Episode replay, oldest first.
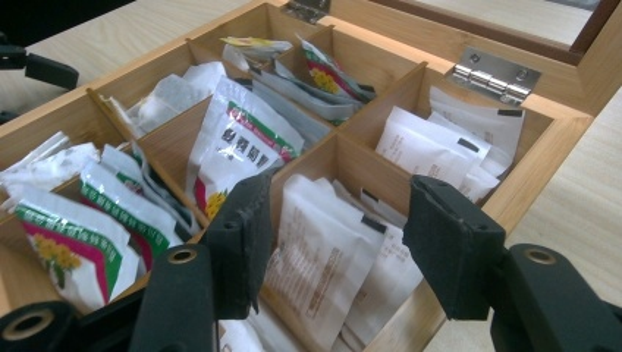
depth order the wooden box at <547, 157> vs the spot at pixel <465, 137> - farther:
spot at pixel <465, 137>
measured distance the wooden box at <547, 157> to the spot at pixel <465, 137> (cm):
3.6
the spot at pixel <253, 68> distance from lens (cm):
17.6
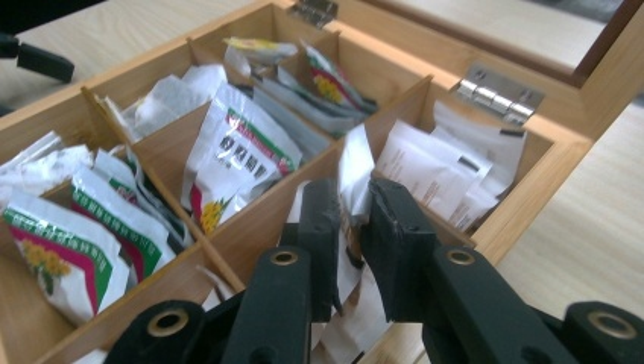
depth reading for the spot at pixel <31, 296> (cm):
14.0
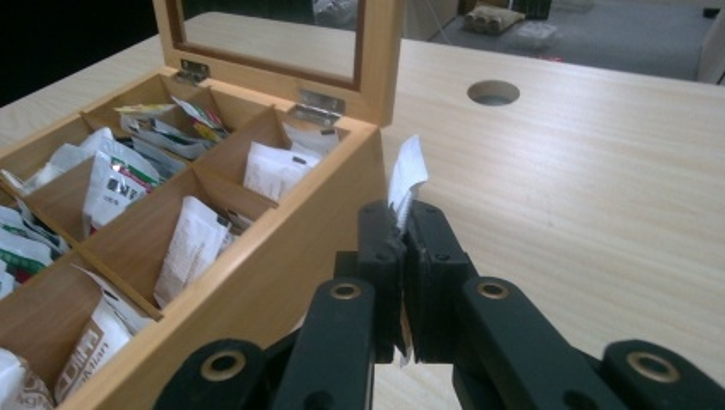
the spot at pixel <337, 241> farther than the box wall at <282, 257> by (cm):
4.0
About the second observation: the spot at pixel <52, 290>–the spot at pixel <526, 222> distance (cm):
19.8
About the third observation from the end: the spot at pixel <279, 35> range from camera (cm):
24.9
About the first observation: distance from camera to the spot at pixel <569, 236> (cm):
18.2
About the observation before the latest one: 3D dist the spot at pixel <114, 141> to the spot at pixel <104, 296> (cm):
11.4
